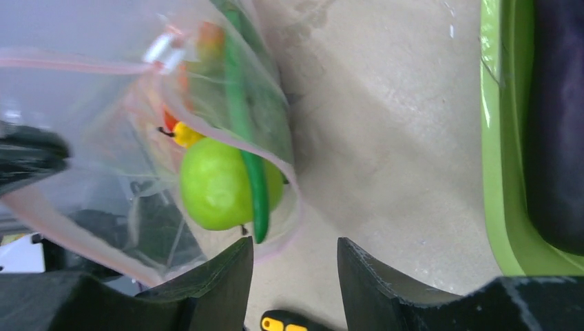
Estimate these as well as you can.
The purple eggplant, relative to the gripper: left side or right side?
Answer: Right!
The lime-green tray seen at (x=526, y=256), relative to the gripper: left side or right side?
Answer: Right!
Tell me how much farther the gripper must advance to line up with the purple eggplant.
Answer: 4.5 cm.
